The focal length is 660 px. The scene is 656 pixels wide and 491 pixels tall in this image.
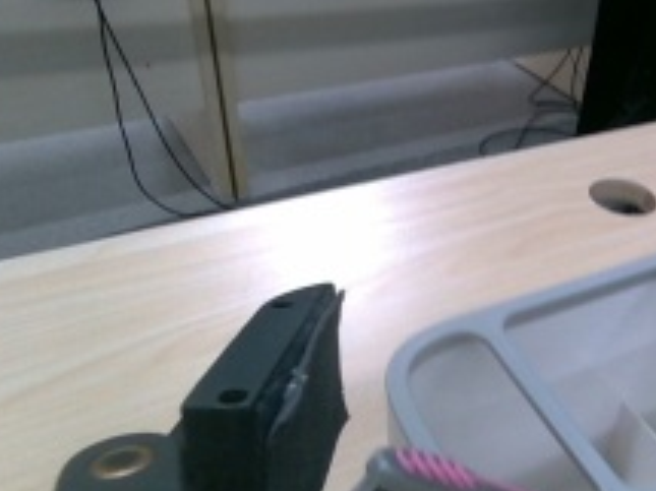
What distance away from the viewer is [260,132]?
185.6cm

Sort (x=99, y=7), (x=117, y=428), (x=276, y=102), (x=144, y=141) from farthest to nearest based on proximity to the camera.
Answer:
(x=276, y=102)
(x=144, y=141)
(x=99, y=7)
(x=117, y=428)

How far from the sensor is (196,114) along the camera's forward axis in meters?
1.503

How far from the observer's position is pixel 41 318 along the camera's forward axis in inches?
14.44

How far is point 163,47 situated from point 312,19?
0.318 metres

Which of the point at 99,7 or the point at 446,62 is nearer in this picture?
the point at 99,7

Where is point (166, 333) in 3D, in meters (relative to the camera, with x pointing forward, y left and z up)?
(0.354, 0.079, -0.046)

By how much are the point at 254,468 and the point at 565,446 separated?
10.9cm

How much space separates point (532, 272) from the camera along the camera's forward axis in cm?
38.3

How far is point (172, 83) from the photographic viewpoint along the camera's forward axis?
1.443 m

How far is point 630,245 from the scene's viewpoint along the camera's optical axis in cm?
40.2

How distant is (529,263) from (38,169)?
1.541 m

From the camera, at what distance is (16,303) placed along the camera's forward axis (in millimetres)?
378

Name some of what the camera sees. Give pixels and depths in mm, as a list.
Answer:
- toothbrush (450, 489): 129 mm

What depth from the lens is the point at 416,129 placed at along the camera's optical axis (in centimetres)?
189.9

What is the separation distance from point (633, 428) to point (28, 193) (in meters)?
1.593

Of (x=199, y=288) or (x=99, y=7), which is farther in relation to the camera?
(x=99, y=7)

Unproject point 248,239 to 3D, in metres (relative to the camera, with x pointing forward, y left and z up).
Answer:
(0.416, 0.045, 0.003)
